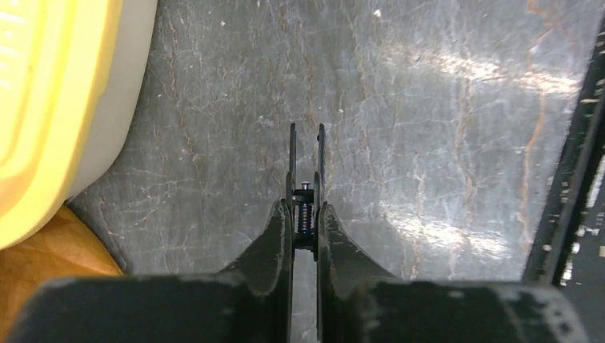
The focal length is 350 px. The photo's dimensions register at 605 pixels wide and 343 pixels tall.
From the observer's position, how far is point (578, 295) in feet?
0.672

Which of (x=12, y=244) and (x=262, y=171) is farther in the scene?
(x=262, y=171)

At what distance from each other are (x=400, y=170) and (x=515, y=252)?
0.088 m

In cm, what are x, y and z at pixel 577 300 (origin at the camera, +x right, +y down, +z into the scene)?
(16.8, 7.9, 20.5)

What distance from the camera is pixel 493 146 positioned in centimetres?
20.4

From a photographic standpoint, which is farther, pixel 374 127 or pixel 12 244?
pixel 374 127

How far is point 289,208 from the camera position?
136 millimetres

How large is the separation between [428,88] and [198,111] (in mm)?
146

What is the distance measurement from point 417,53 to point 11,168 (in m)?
0.211

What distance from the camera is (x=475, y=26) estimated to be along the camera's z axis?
19.8cm

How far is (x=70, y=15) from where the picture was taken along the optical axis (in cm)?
14.0

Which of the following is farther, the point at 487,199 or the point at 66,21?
the point at 487,199

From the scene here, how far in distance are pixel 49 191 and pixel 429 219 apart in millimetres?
202

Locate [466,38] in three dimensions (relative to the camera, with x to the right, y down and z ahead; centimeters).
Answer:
(9.7, -7.8, 20.0)

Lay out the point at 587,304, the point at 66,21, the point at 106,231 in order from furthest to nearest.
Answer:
1. the point at 106,231
2. the point at 587,304
3. the point at 66,21

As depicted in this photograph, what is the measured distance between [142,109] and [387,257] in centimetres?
19.0

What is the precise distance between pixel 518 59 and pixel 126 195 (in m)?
0.267

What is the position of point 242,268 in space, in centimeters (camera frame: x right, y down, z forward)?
(-1.4, 2.3, 8.2)

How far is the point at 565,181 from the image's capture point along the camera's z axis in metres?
0.201

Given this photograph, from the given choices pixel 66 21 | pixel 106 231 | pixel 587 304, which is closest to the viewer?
pixel 66 21

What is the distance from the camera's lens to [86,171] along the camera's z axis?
7.34 inches

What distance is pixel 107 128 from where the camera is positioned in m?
0.190

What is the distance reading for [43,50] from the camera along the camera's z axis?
141 millimetres
